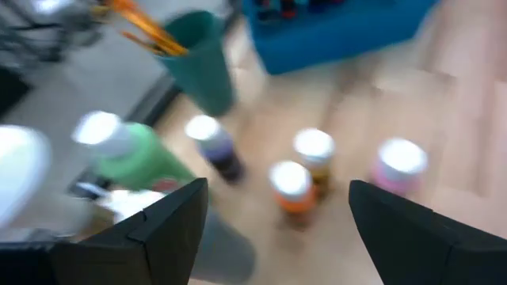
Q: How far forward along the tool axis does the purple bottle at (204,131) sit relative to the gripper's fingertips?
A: Counting only the direction the gripper points, the purple bottle at (204,131) is ahead of the jaw tips by 13.0 cm.
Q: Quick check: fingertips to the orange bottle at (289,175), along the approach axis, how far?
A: The axial distance from the jaws to the orange bottle at (289,175) is 8.0 cm.
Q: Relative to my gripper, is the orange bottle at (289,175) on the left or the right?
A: Relative to my fingers, the orange bottle at (289,175) is on my right.
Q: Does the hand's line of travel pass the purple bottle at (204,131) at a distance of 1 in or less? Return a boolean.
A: False
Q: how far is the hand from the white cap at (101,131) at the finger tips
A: The separation between the fingertips and the white cap at (101,131) measures 13.5 cm.
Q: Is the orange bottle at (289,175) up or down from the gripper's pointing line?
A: For pointing at the orange bottle at (289,175), the required vertical shift in the gripper's own frame is down.
